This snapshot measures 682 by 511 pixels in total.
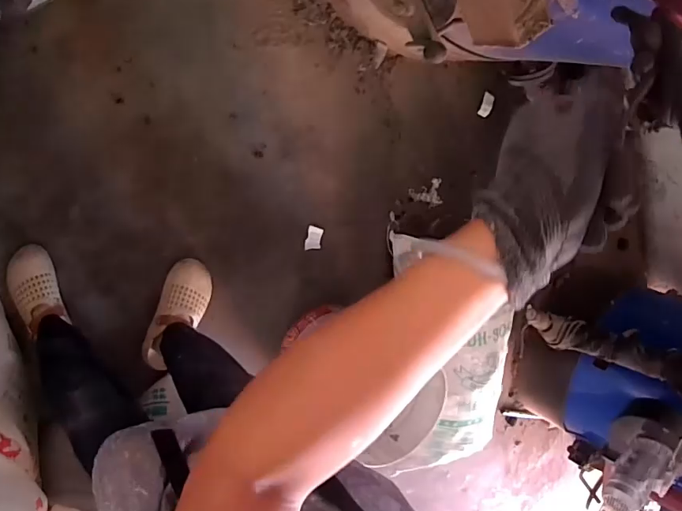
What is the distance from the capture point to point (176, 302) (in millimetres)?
1011

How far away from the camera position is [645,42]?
28.3 cm

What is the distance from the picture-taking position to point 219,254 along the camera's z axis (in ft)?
3.542

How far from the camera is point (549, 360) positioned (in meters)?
1.705

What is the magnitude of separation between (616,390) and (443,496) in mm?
889

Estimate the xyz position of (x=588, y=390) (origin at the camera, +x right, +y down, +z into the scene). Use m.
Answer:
(0.915, 0.519, 1.616)

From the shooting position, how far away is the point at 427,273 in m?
0.248

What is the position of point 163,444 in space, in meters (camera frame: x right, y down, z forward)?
(-0.225, 0.218, 0.529)

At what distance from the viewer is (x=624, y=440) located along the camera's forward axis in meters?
1.159

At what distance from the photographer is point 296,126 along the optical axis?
110.0 centimetres

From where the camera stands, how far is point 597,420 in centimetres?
166.0

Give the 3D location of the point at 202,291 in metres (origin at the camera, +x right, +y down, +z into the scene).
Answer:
(-0.311, 0.076, 1.047)

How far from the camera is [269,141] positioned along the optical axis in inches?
42.49
